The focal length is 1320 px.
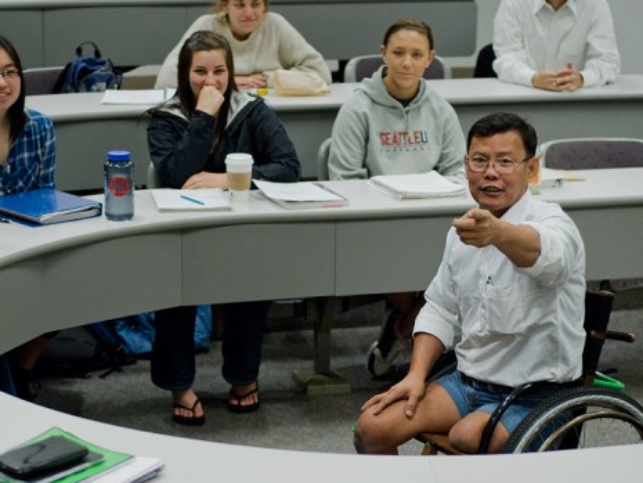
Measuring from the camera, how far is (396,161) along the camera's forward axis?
479 centimetres

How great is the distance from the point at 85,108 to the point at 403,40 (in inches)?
52.4

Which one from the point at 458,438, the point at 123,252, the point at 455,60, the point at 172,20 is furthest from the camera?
the point at 455,60

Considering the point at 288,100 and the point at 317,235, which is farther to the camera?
the point at 288,100

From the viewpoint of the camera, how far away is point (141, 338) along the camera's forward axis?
4785mm

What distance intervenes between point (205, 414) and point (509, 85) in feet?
7.47

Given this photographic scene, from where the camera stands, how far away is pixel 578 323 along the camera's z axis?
320cm

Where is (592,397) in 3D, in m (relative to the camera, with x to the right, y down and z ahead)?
(0.61, 0.35, 2.97)

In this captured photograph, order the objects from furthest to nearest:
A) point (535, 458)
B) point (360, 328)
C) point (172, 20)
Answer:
point (172, 20) → point (360, 328) → point (535, 458)

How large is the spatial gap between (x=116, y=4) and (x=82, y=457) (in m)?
4.53

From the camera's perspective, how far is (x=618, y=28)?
27.0 ft

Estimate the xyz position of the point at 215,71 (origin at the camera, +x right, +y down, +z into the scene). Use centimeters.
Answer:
(-35, -56, 438)

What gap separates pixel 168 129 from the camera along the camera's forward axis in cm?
445

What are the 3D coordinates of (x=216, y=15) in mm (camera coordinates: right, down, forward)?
(-444, -953, 5600)

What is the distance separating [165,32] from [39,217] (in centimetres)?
295

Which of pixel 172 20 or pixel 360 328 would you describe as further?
pixel 172 20

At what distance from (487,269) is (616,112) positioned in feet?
9.27

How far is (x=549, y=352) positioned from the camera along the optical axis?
318 centimetres

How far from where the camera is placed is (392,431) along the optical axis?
10.5ft

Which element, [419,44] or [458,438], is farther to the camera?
[419,44]

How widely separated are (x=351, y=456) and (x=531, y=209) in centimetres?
101

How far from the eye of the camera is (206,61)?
437cm

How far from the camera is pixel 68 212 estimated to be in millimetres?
3944
